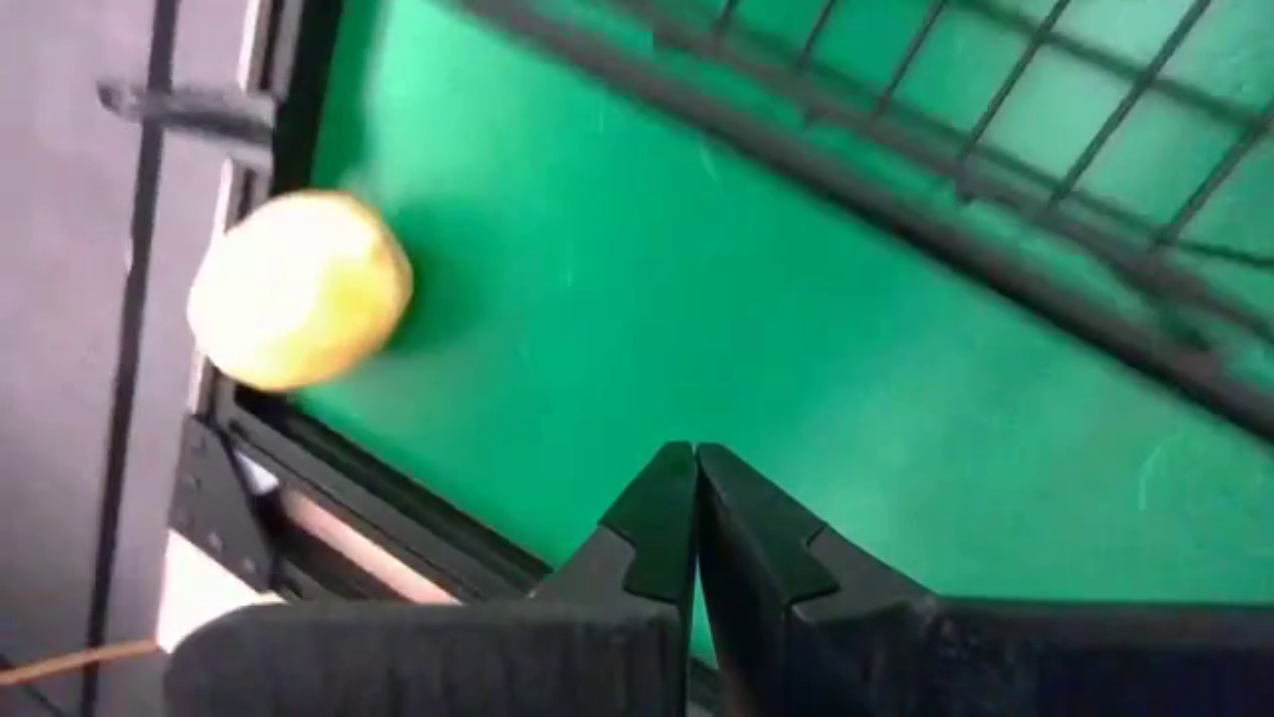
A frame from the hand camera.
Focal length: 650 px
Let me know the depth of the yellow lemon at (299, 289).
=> Roughly 0.20m.
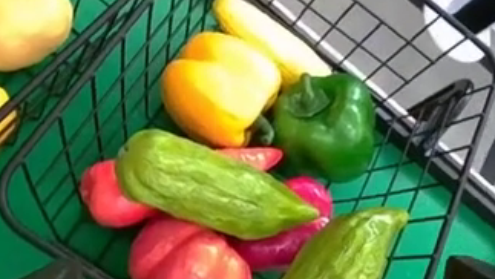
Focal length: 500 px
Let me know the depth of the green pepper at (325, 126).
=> Roughly 0.35m.
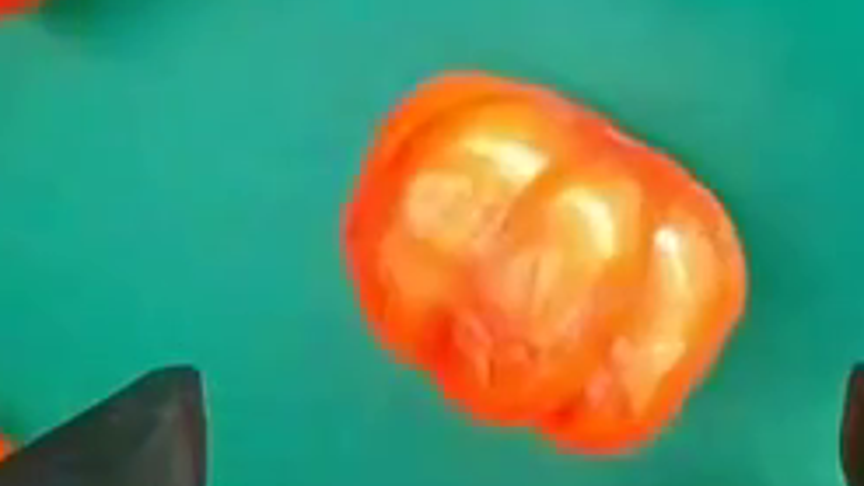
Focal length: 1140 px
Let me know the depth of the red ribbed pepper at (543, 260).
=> Roughly 0.20m.
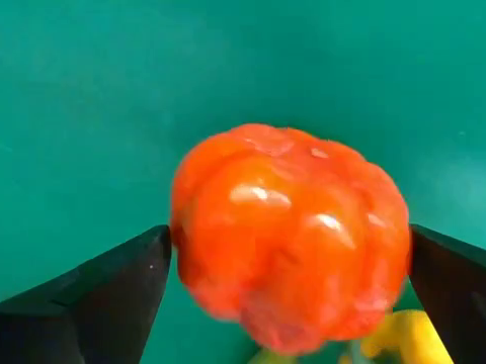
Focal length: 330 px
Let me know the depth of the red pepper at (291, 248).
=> Roughly 0.09m.
